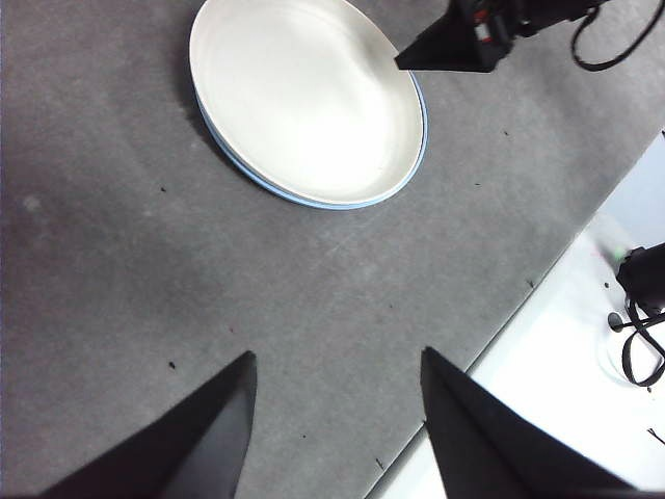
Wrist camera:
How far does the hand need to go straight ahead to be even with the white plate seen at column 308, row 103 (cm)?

31.8 centimetres

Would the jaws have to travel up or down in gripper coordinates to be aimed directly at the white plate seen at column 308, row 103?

Up

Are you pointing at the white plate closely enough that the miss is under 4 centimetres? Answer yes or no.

No

